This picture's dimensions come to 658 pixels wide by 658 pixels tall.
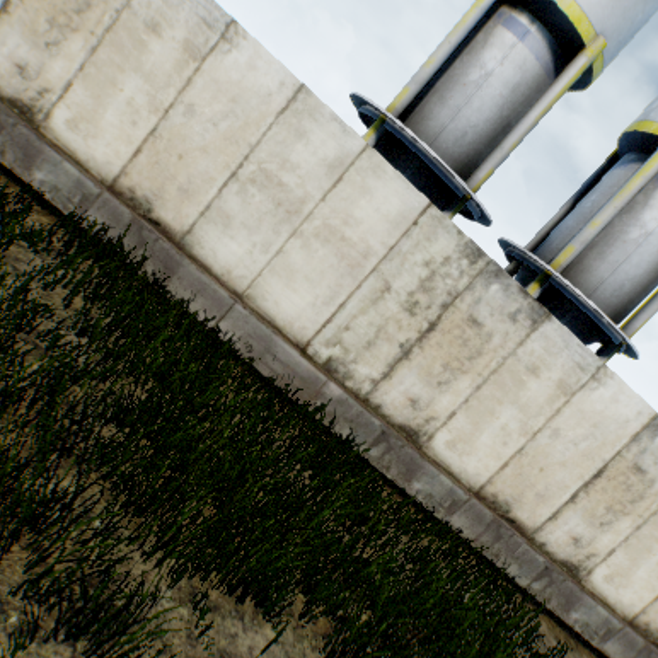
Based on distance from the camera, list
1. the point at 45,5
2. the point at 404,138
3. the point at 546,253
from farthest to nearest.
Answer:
the point at 546,253 → the point at 404,138 → the point at 45,5

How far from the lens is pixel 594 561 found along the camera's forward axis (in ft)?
29.0

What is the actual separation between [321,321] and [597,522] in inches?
223

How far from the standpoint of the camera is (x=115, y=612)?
3449 millimetres

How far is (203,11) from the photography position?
7602 millimetres

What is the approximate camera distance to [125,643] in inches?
131

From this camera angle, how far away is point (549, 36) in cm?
1283

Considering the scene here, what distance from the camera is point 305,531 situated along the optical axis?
16.8ft

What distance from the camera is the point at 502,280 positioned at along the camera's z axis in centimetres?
801

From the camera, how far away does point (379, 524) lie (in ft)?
23.0

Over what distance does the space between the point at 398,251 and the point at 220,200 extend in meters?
2.69

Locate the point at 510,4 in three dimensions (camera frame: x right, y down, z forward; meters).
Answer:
(4.42, -7.85, 12.96)

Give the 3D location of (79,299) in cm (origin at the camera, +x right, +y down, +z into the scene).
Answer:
(-300, -36, 689)

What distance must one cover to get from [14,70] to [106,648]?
25.3 ft

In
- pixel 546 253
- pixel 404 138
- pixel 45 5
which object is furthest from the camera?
pixel 546 253

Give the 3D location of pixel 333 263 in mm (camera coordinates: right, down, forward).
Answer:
(93, -976, 8158)

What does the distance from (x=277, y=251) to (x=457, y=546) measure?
542 centimetres

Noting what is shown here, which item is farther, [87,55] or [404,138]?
[404,138]

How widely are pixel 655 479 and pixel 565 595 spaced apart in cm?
251

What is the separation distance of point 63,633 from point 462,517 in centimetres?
672

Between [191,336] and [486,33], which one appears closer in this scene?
[191,336]

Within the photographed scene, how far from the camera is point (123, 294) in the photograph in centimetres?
730

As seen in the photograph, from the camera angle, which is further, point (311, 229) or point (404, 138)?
point (404, 138)
